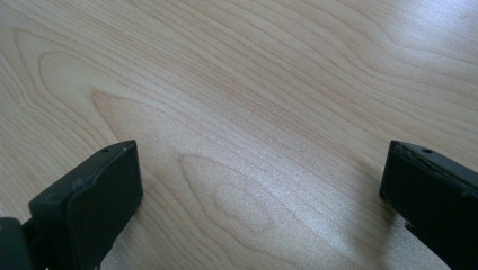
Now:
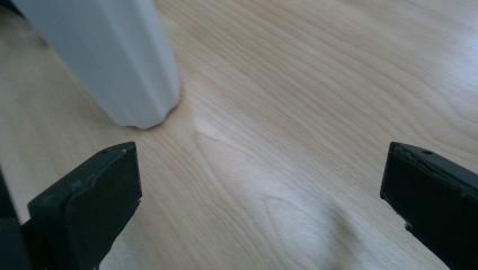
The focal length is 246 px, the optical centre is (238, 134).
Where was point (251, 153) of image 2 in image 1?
[164, 108]
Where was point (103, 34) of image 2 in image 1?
out of view
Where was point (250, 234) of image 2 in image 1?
[163, 203]
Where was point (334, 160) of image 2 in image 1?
[262, 104]
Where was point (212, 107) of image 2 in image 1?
[115, 60]
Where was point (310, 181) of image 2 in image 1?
[235, 131]
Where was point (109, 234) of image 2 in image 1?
on the gripper
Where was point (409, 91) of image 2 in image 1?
[343, 23]
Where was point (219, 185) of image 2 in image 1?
hidden
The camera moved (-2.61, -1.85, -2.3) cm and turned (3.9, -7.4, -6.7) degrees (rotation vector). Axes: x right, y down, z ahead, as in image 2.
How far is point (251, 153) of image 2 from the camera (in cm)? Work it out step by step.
In image 1: (164, 108)
Lens distortion: small
With the camera's turn undone = (164, 108) rotated by (-3.9, 7.4, 6.7) degrees = (200, 119)
Shift in x = 200 - 251 = -51 px
Pixels from centre = 200 - 238 = -38 px
Depth = (focal length × move right - pixels from centre × move ahead) / shift = (246 × (-2.61) - (-38) × (-2.3)) / (-51) = (-642.06 - 87.4) / (-51) = -729.46 / (-51) = 14.3 cm
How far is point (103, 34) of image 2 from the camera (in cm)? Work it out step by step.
In image 1: out of view, so can't triangulate
Estimated depth ≈ 10.3 cm
